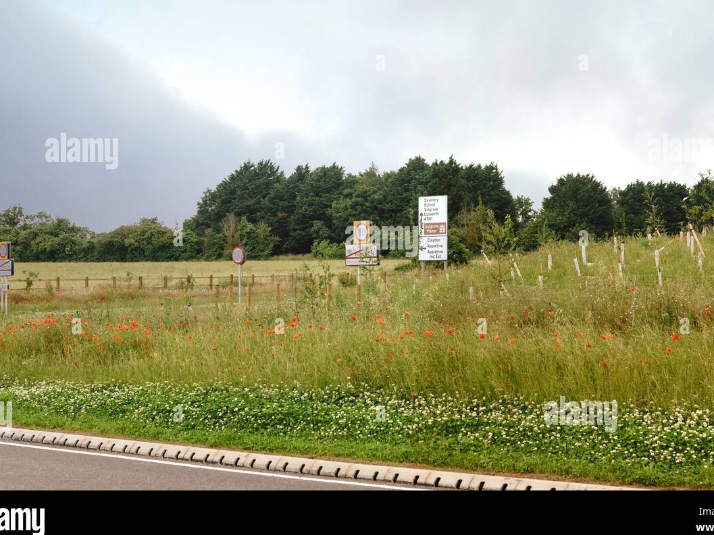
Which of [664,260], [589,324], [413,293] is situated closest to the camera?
[589,324]

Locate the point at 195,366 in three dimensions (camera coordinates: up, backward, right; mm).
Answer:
(-1976, -14029, -3207)

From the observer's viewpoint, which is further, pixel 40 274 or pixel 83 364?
pixel 40 274

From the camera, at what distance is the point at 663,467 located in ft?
25.3

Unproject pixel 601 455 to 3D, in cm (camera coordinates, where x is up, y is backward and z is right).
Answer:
(-222, -814, 288)

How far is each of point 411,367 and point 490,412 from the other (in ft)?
6.35

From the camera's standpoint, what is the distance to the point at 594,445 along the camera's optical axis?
8.43 metres

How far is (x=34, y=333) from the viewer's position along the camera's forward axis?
18505 millimetres

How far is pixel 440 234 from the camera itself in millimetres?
26456

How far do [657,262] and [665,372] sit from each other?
15615 mm

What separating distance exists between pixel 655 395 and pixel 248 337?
28.8 ft

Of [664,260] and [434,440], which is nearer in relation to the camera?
[434,440]

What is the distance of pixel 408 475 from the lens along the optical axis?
26.1 ft

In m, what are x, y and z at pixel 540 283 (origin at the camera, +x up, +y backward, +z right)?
(-0.46, -20.72, 5.47)

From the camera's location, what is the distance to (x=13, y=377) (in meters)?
16.0

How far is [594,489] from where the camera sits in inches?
283

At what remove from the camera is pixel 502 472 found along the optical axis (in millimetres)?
8115

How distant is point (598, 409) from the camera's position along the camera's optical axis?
9.58 meters

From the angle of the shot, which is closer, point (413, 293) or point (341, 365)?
point (341, 365)

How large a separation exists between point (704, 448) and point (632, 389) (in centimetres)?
193

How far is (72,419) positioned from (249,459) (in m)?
4.48

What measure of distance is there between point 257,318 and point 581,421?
1229 centimetres

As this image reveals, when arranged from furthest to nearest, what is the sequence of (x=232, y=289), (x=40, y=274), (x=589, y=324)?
(x=40, y=274) > (x=232, y=289) > (x=589, y=324)
